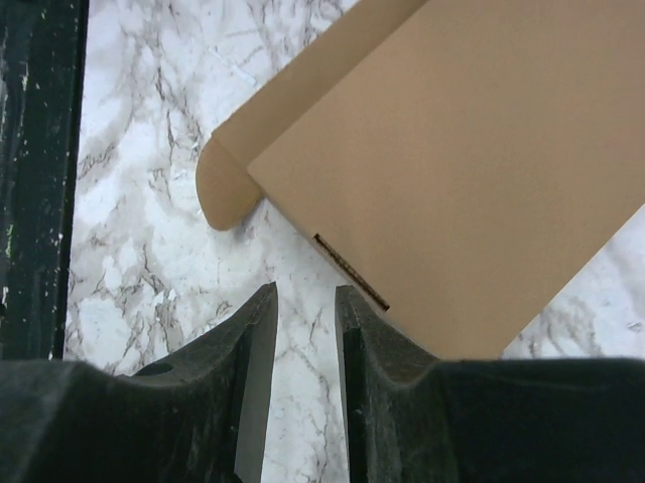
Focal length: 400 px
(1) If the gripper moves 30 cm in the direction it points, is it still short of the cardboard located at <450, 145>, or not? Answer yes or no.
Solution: No
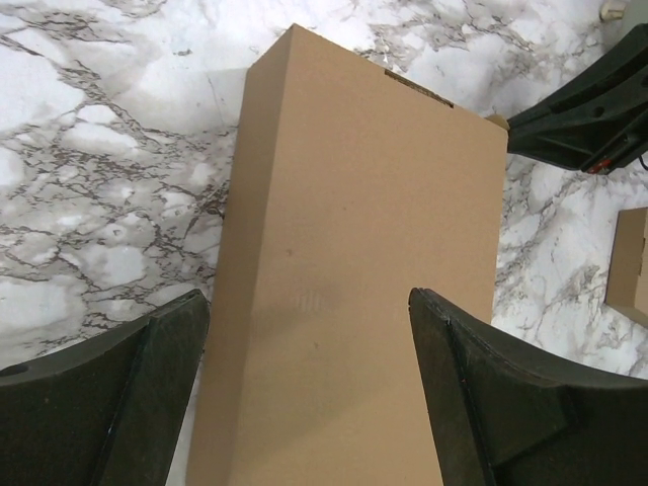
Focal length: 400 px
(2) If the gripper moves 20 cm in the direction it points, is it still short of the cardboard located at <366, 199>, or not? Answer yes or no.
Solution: No
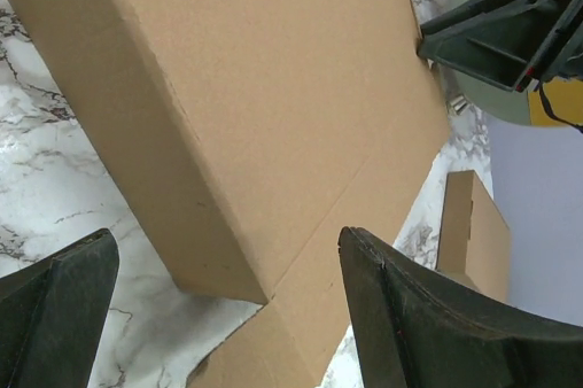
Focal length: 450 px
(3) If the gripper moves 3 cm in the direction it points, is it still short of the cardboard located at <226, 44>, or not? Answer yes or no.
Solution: Yes
